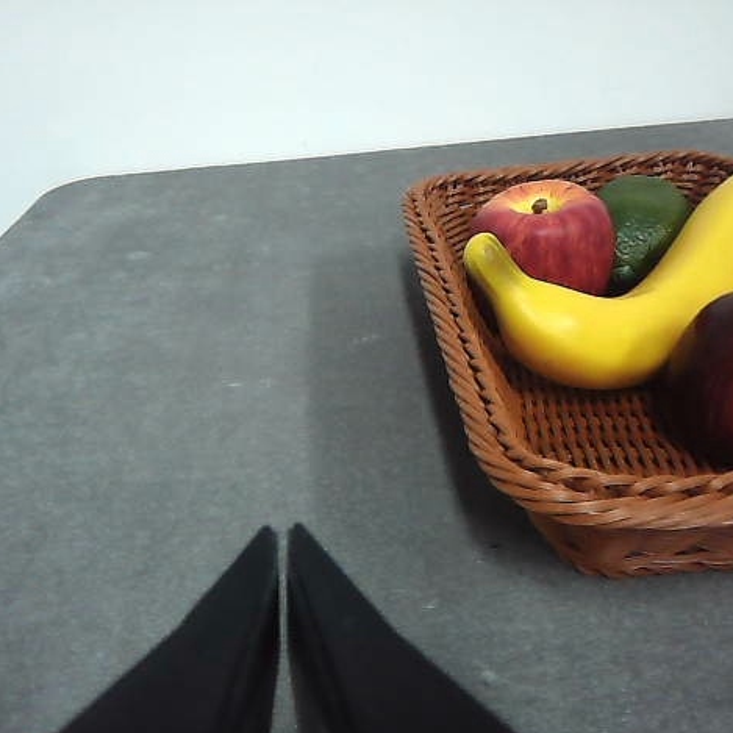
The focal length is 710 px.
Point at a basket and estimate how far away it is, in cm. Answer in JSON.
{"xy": [522, 454], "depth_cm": 21.5}
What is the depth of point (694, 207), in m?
0.398
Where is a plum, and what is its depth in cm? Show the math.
Pixel: (729, 377)
Opposite edges: (719, 299), (719, 464)
Apparent size = 464 - 299 = 165 px
Real size ≈ 6.3 cm
Depth = focal length × real size / apparent size = 710 × 6.3 / 165 = 27.1 cm
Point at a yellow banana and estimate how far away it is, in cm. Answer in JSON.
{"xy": [616, 313], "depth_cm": 29.9}
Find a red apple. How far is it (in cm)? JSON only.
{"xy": [549, 233], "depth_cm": 32.4}
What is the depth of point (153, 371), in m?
0.397
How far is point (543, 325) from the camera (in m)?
0.291
